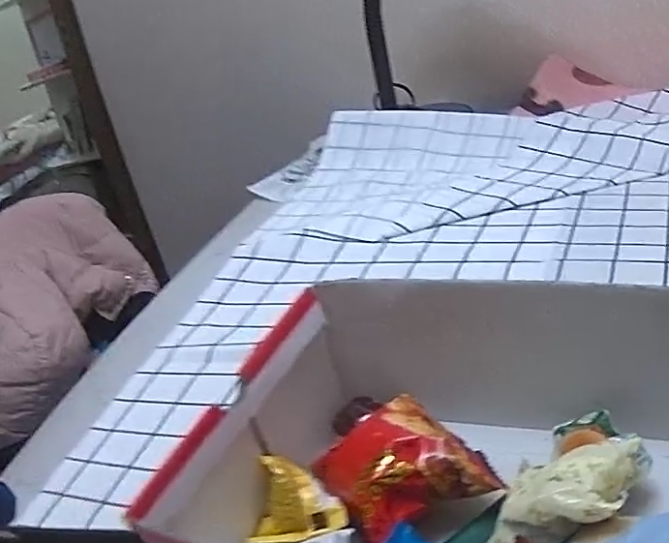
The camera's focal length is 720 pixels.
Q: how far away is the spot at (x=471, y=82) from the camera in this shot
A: ~111.5cm
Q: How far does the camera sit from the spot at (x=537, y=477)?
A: ~34.2cm
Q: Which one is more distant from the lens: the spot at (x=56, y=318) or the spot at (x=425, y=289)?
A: The spot at (x=56, y=318)
